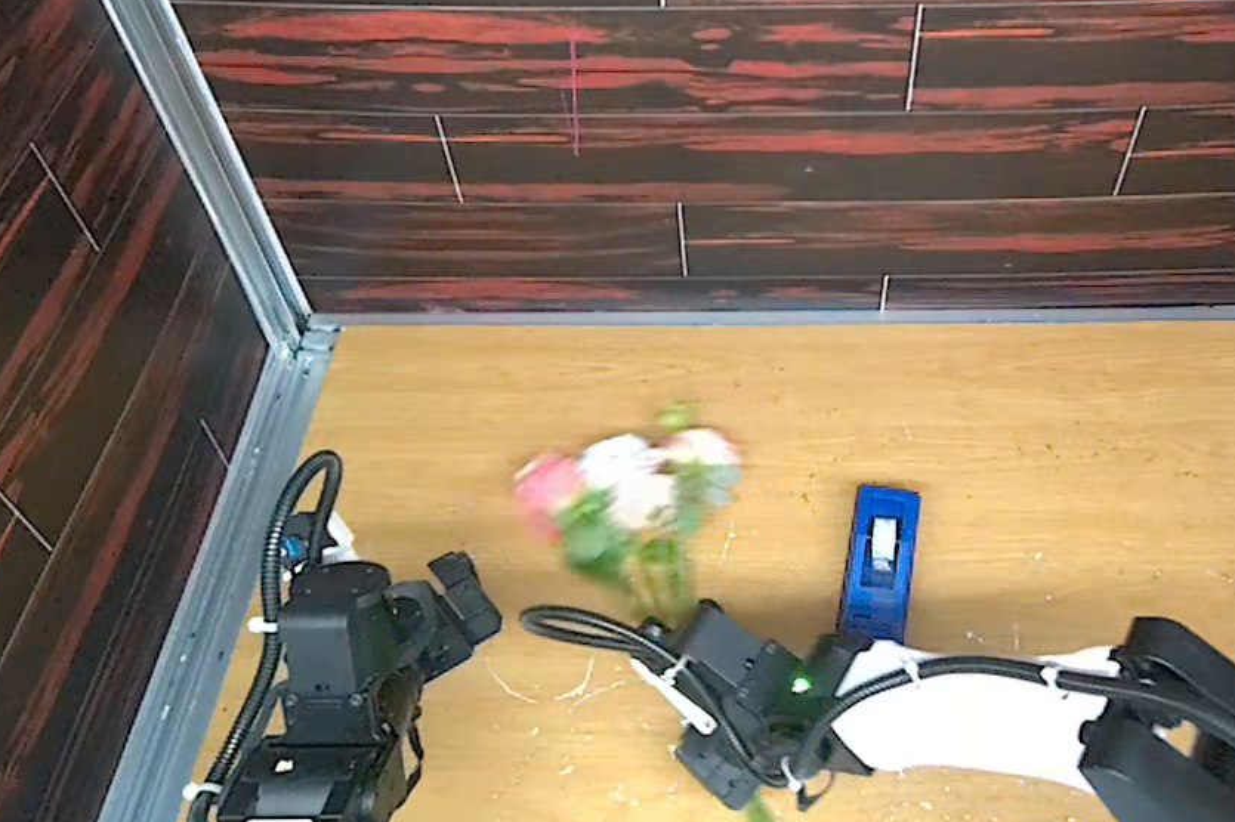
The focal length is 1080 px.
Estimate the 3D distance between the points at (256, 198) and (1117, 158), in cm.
87.9
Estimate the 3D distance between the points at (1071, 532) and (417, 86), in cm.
74.9
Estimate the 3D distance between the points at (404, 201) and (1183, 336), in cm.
85.5
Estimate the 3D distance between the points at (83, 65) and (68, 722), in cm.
54.0
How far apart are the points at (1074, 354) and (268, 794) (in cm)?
90.7
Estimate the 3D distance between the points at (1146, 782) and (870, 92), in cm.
71.0
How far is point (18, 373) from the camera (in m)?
0.816
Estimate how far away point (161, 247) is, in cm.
100.0
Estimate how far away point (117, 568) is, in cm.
93.0
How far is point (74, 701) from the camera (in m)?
0.888
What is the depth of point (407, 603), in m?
0.733
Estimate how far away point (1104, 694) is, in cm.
52.4
